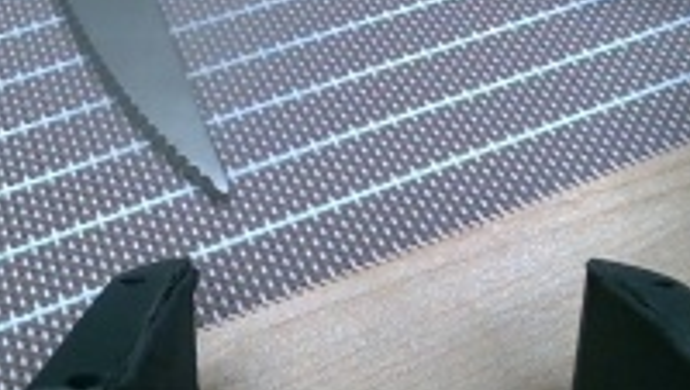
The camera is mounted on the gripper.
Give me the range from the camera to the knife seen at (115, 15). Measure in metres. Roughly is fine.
Depth: 0.15 metres.
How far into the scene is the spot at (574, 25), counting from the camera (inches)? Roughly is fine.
Depth: 6 inches.
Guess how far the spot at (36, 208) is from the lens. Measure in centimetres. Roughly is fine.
About 12 centimetres.
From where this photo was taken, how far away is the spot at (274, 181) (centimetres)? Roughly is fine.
The depth is 13 centimetres.
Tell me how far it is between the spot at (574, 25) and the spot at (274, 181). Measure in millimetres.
Straight line: 70 millimetres.
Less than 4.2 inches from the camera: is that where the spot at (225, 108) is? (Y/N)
N
